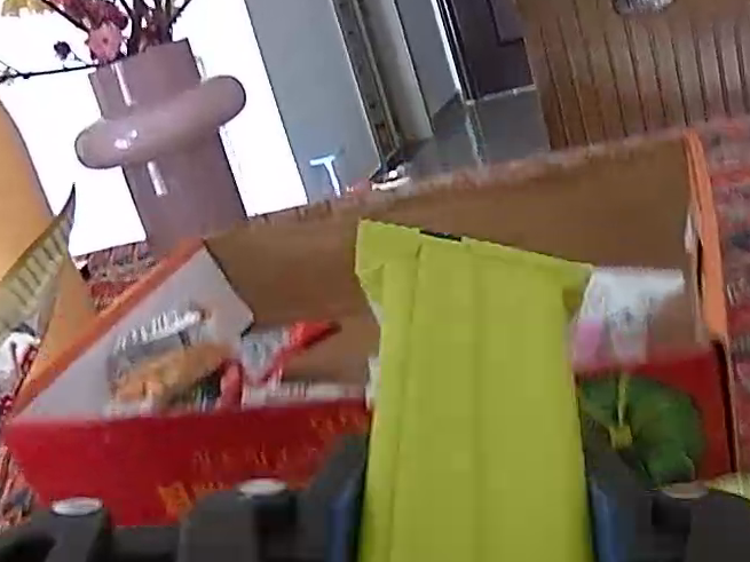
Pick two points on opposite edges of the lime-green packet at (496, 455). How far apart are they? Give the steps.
Actual size ≈ 3.0 cm
Opposite edges: (370, 452), (583, 458)
Apparent size = sqrt((583 - 370)^2 + (458 - 452)^2) = 213 px
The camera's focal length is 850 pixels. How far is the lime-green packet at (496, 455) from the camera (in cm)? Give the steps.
Depth = focal length * actual size / apparent size = 850 * 3.0 / 213 = 12.0 cm
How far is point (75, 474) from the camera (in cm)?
34.8
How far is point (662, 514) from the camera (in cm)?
9.8
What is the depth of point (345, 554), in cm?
9.6
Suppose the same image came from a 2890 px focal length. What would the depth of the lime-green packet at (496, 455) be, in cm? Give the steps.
Depth = focal length * actual size / apparent size = 2890 * 3.0 / 213 = 40.7 cm
